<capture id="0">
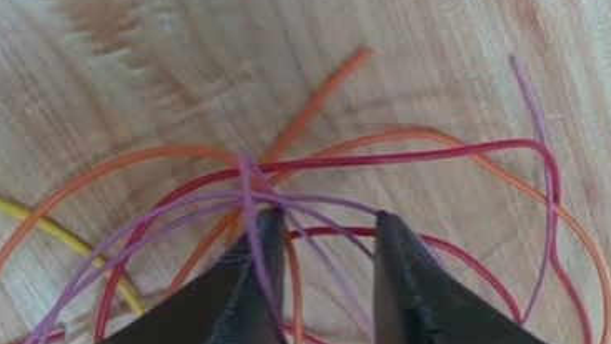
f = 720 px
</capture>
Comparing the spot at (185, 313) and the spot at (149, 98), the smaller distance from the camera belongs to the spot at (185, 313).
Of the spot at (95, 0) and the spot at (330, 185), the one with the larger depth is the spot at (330, 185).
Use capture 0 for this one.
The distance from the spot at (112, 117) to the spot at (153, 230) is 2.7 centimeters.
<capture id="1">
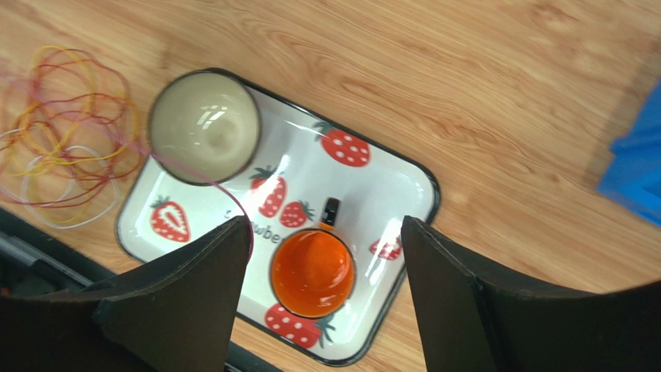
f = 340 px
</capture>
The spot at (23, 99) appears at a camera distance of 46.1 centimeters.
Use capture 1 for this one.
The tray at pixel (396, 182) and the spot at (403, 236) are 27.4 centimeters apart.
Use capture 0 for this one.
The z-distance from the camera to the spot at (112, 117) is 14.6 centimeters.
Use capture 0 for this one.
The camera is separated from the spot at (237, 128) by 15.5 centimeters.
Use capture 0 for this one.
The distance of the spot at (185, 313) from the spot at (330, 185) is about 7.8 centimeters.
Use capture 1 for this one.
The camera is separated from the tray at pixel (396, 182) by 41.4 centimeters.
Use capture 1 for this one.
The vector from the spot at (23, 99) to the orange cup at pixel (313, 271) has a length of 47.0 centimeters.
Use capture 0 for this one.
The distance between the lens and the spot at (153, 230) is 15.7 centimeters.
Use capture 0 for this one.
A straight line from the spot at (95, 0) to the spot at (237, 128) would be 3.9 centimeters long.
